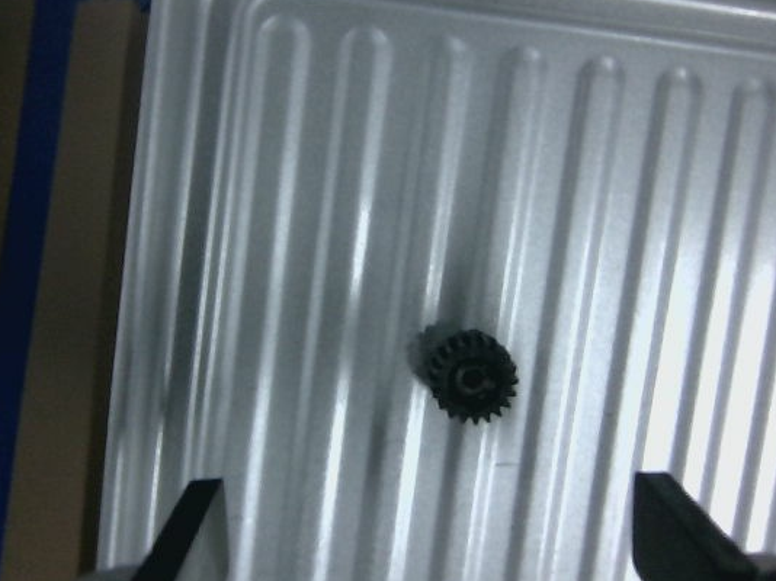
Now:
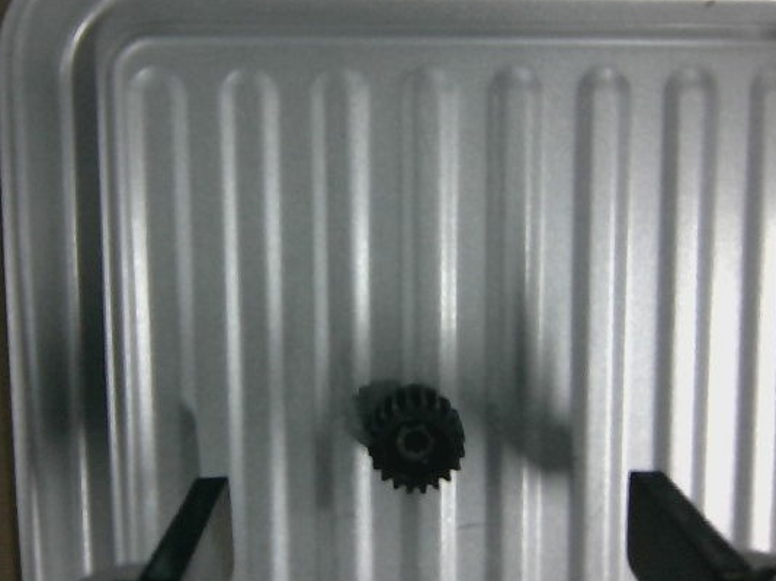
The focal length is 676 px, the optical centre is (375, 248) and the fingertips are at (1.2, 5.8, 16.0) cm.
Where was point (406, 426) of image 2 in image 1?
[465, 364]
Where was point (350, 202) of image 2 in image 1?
[441, 159]
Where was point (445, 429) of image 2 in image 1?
[500, 371]
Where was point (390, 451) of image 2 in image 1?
[450, 383]
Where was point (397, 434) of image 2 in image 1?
[456, 370]
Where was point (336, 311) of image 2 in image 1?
[415, 255]
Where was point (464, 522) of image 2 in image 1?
[500, 460]
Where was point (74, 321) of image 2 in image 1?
[180, 235]
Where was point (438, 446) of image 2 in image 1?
[492, 385]
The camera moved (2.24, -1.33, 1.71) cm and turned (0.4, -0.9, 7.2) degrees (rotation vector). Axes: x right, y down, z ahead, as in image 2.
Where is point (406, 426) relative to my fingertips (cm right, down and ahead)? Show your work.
Match in image 1: (465, 364)
Lens distortion: small
Corrected for the turn = (465, 364) rotated by (-0.4, 0.9, -7.2) degrees = (490, 356)
Disparity in x = 490 − 406 = 84 px
Pixels from centre = 490 − 375 = 115 px
Depth = (focal length × move right − pixels from centre × move ahead) ÷ disparity = (676 × 2.24 − 115 × 1.71) ÷ 84 = (1514.24 − 196.65) ÷ 84 = 1317.59 ÷ 84 = 15.7 cm
Right of the camera = (x − centre x) × depth ÷ focal length = (406 − 375) × 15.7 ÷ 676 = 0.7 cm
Down from the camera = (y − centre y) × depth ÷ focal length = (426 − 248) × 15.7 ÷ 676 = 4.1 cm
From the fingertips = (right, down, depth) − fingertips = (0.7, 4.1, 15.7) − (1.2, 5.8, 16.0) = (-0.5, -1.7, -0.3) cm
Between the fingers? maybe
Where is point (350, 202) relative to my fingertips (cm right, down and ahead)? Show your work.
Match in image 1: (441, 159)
Lens distortion: small
Corrected for the turn = (441, 159) rotated by (-0.4, 0.9, -7.2) degrees = (440, 155)
Disparity in x = 440 − 350 = 90 px
Pixels from centre = 440 − 375 = 65 px
Depth = (focal length × move right − pixels from centre × move ahead) ÷ disparity = (676 × 2.24 − 65 × 1.71) ÷ 90 = (1514.24 − 111.15) ÷ 90 = 1403.09 ÷ 90 = 15.6 cm
Right of the camera = (x − centre x) × depth ÷ focal length = (350 − 375) × 15.6 ÷ 676 = -0.6 cm
Down from the camera = (y − centre y) × depth ÷ focal length = (202 − 248) × 15.6 ÷ 676 = -1.1 cm
From the fingertips = (right, down, depth) − fingertips = (-0.6, -1.1, 15.6) − (1.2, 5.8, 16.0) = (-1.8, -6.9, -0.4) cm
Between the fingers? no
